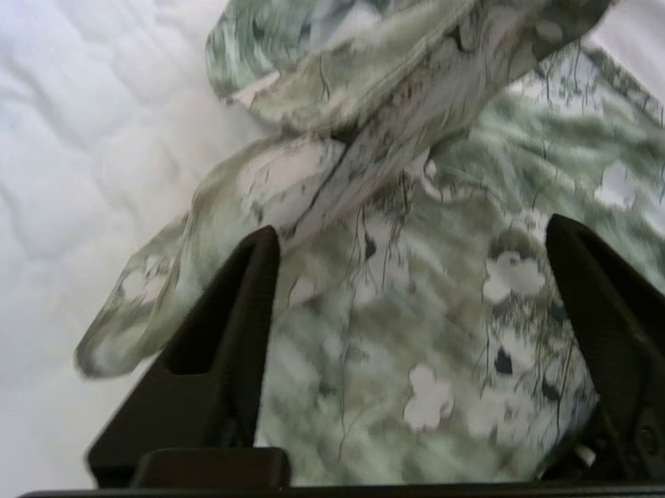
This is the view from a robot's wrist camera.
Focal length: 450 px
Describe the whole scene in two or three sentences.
A crumpled piece of green and white fabric with a floral pattern lies on a white, quilted-looking surface. Part of the fabric is bunched into a long fold running diagonally across the upper part of the view. Two dark gripper fingers reach in from the lower left and right.
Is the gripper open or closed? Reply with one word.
Open
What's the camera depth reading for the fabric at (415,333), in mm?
361 mm.
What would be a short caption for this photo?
Robot gripper over green floral fabric
